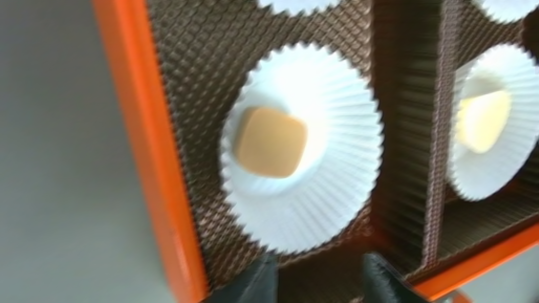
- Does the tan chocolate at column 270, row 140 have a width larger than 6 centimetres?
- No
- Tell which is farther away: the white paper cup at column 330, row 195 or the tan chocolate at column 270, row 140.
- The white paper cup
